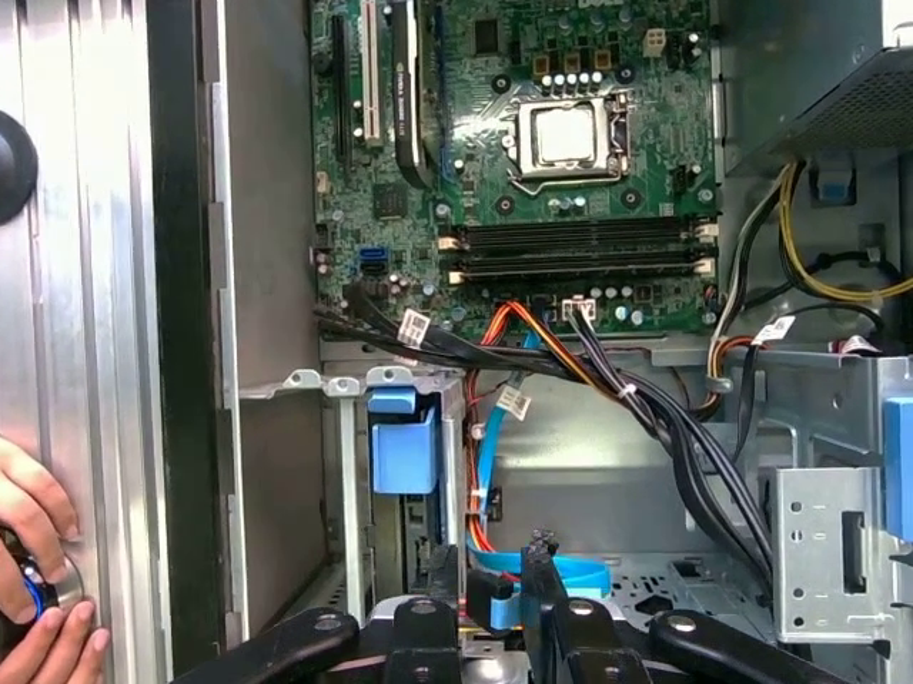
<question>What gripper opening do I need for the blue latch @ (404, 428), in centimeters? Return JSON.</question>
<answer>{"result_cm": 2.5}</answer>
